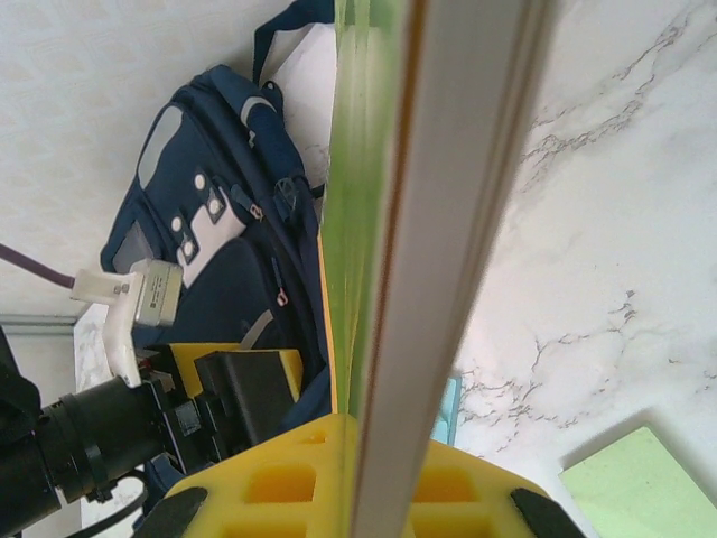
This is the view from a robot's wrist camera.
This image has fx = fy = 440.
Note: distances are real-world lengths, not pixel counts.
(1) Now find how far the spot at x=534, y=452 is from the spot at x=74, y=214. Use a full sentence.
Solution: The spot at x=74, y=214 and the spot at x=534, y=452 are 60.3 cm apart.
(2) Seen from the camera, which is farther off, the spot at x=241, y=335 or the spot at x=74, y=214? Use a full sentence.
Solution: As for the spot at x=241, y=335 and the spot at x=74, y=214, the farther away is the spot at x=74, y=214.
(3) Depth reading at the spot at x=548, y=342? Use a full sentence.
Solution: From the lens, the spot at x=548, y=342 is about 24.4 cm away.
(4) Please verify whether the lens is less than 10 cm from the spot at x=263, y=352.
Solution: No.
(5) How far off is the spot at x=271, y=334 from whoever took this picture? Use a full sentence.
Solution: The distance between the lens and the spot at x=271, y=334 is 33.5 cm.
(6) The spot at x=534, y=452 is how far from the camera? Use a full sentence.
Solution: The camera sees the spot at x=534, y=452 at a depth of 24.2 cm.
(7) How far is the spot at x=68, y=471 from me, looking through this camera? Use a full sentence.
Solution: The spot at x=68, y=471 lies at roughly 23.2 cm from the camera.
(8) Give the 3D distance separating the spot at x=548, y=342 and the spot at x=271, y=334. Use a full sentence.
Solution: Going straight from the spot at x=548, y=342 to the spot at x=271, y=334 covers 19.4 cm.
